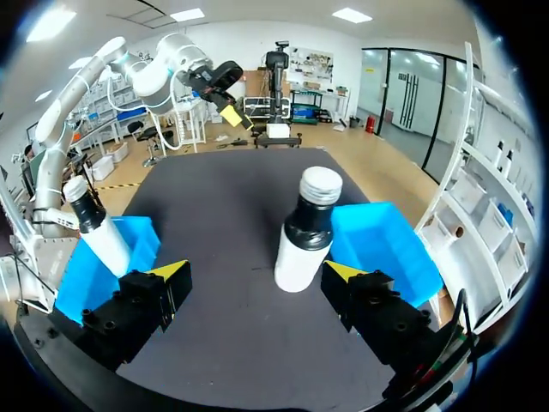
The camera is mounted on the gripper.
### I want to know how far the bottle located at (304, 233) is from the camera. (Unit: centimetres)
18.7

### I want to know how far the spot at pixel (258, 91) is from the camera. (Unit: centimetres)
335.4

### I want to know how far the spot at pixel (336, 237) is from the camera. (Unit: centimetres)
30.2

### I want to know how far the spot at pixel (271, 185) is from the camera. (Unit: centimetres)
49.6

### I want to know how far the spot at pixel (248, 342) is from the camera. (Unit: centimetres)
19.9

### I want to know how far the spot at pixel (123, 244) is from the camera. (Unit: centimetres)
23.9

